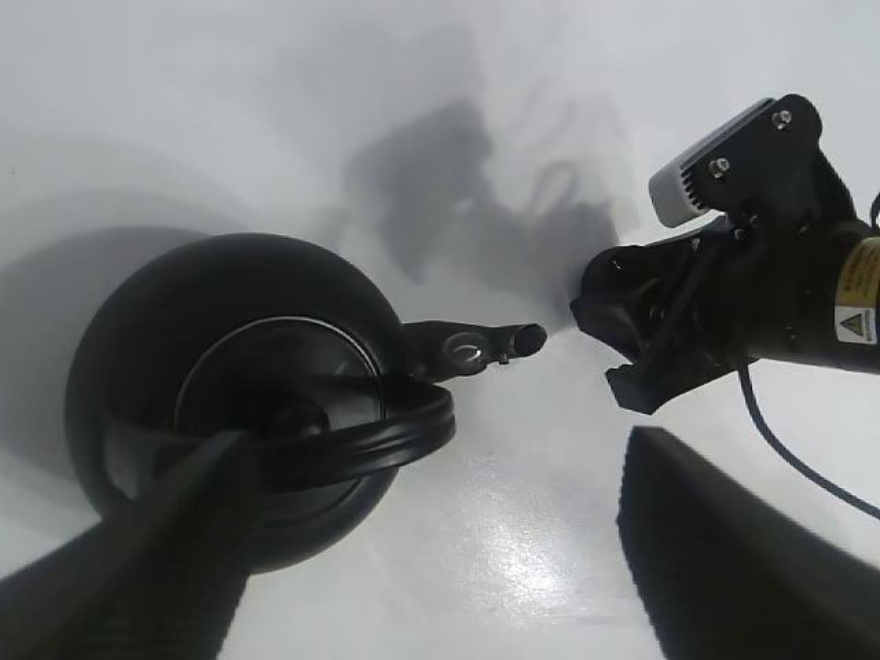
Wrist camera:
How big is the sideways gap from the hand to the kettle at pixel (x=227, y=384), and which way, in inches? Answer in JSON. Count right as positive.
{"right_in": -2.7}

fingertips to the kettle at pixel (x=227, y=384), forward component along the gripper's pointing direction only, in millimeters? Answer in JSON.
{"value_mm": 102}

